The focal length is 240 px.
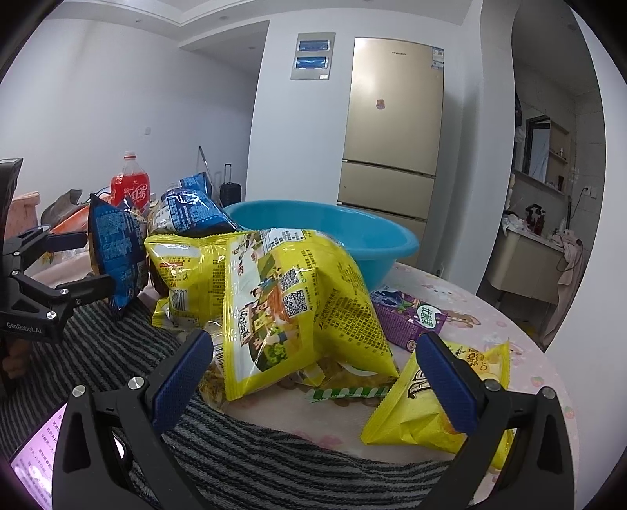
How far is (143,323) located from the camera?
0.20m

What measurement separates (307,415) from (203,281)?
15.0cm

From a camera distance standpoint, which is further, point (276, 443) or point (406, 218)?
point (406, 218)

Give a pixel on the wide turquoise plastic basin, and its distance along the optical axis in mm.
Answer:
(353, 235), 544 mm

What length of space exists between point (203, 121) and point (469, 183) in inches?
124.81

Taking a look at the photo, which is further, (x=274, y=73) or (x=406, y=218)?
(x=274, y=73)

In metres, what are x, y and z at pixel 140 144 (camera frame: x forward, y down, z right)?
(1.881, -1.272, -1.882)

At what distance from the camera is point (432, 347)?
8.9cm

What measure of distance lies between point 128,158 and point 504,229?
176.2 cm

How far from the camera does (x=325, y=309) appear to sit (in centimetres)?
15.1

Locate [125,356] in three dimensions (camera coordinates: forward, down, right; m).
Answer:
(0.152, 0.084, -0.166)

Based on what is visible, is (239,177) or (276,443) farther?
(239,177)

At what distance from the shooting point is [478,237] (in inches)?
47.20

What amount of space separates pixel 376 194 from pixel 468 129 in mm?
878

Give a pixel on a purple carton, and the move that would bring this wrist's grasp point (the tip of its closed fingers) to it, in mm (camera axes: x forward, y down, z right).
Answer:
[408, 314], offset (144, 27, 114)

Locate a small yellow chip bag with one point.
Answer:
(439, 408)

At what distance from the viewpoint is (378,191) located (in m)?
1.25

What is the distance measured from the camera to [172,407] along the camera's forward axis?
0.06 meters

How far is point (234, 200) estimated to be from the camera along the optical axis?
3.42 meters

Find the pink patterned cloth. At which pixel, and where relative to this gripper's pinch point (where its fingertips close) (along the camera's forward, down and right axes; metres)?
[490,321], offset (0.206, 0.070, 0.313)

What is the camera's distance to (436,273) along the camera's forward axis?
165.0cm
